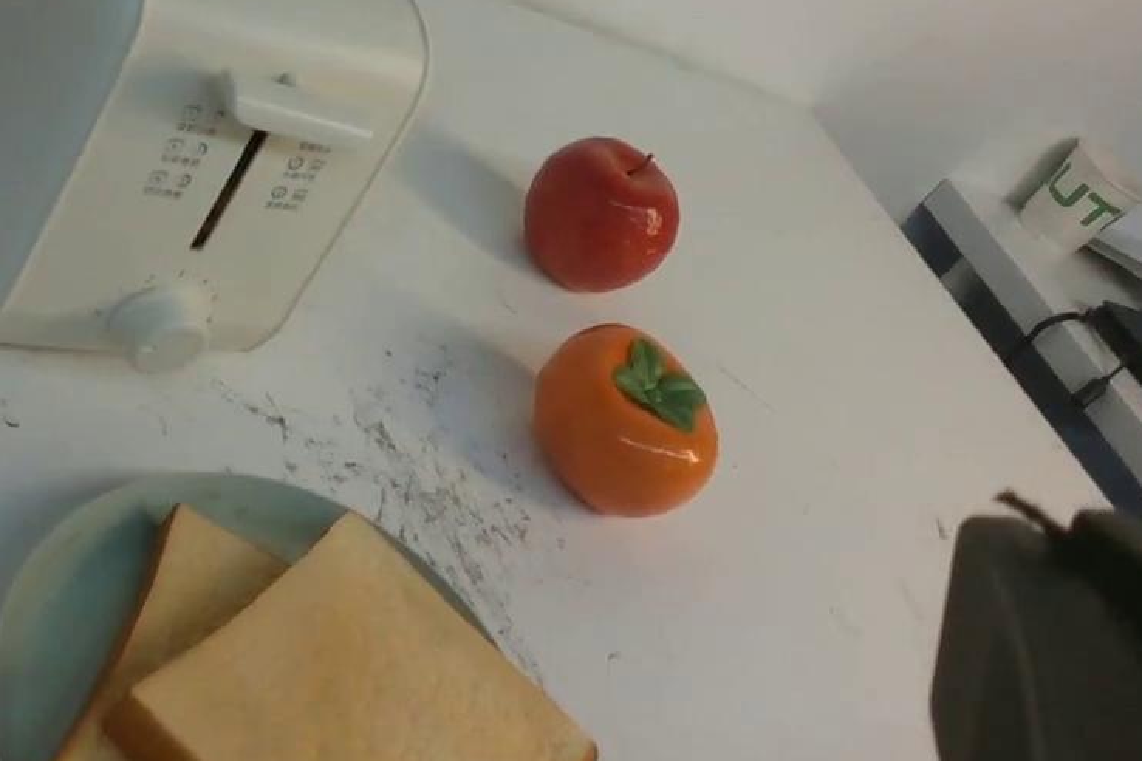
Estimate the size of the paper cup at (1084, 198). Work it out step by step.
Actual size ≈ 9.4 cm
Edges: (1048, 242), (1114, 164)
Size in pixels = √((1114 − 1048)² + (242 − 164)²) = 102 px
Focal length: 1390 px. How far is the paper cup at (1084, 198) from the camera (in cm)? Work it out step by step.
Distance from the camera = focal length × actual size / size in pixels = 1390 × 9.4 / 102 = 128.1 cm
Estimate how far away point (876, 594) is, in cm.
71.3
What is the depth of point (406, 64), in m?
0.440
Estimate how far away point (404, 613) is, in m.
0.457
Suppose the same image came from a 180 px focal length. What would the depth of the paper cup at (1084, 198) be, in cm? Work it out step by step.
Distance from the camera = focal length × actual size / size in pixels = 180 × 9.4 / 102 = 16.6 cm
